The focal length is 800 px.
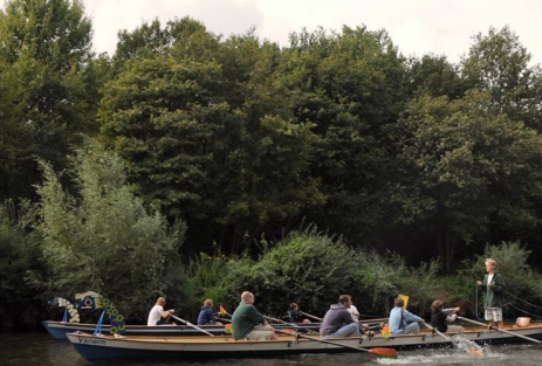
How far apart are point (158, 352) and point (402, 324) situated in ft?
25.1

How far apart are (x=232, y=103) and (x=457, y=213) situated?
15.0m

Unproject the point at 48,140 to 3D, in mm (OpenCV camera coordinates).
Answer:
(-12231, -2314, 44549)

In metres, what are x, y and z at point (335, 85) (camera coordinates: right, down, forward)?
(3.80, -5.74, 47.26)

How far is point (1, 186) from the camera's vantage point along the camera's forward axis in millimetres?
45386

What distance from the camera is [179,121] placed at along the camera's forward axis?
37.2 m

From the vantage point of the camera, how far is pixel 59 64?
165 feet

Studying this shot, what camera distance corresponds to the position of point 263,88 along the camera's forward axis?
4179cm

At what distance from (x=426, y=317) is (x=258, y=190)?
34.8ft

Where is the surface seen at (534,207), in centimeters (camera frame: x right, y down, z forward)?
(1823, 170, 5477)

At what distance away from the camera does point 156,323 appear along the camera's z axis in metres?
26.0

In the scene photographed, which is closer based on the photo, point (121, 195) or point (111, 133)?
point (121, 195)

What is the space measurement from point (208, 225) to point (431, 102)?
51.5 ft

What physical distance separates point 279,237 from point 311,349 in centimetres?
2274

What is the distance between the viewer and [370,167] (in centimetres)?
4756

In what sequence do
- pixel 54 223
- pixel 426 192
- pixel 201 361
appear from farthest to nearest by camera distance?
pixel 426 192, pixel 54 223, pixel 201 361

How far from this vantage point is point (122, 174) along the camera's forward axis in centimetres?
3322

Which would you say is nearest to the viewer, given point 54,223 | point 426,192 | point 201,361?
point 201,361

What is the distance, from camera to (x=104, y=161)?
1360 inches

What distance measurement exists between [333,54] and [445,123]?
28.5 ft

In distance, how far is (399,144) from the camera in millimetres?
47711

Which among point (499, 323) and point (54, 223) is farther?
point (54, 223)

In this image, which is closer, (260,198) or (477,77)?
(260,198)
